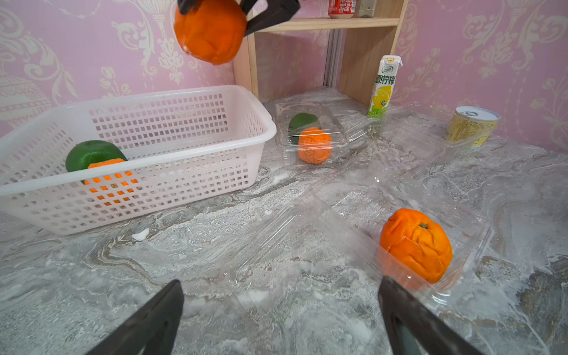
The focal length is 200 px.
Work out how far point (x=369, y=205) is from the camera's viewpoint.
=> 12.4 in
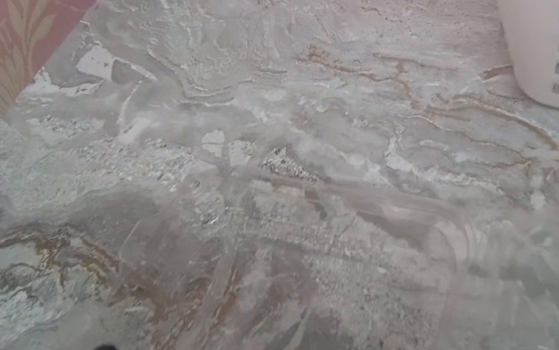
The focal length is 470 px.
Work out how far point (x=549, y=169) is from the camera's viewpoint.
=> 7.3 in
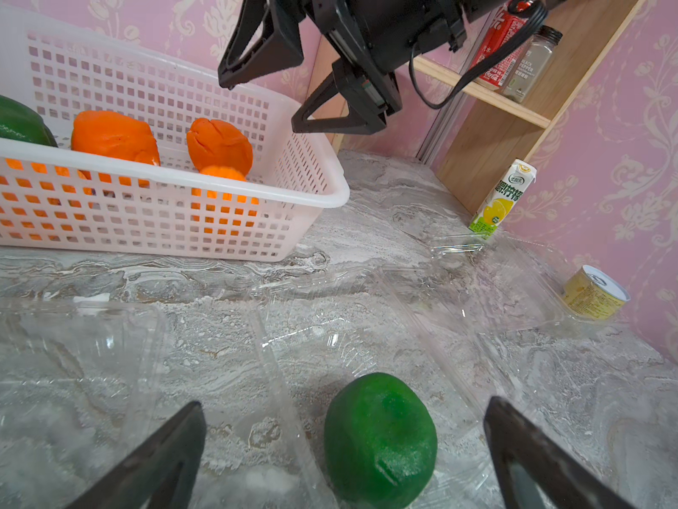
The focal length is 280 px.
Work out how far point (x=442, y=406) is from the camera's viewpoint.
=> 10.3 in
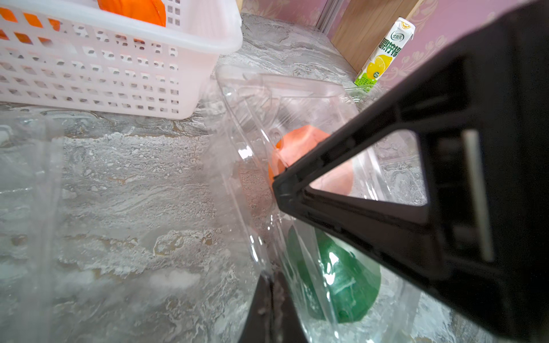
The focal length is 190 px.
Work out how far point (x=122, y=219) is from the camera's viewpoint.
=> 6.0 in
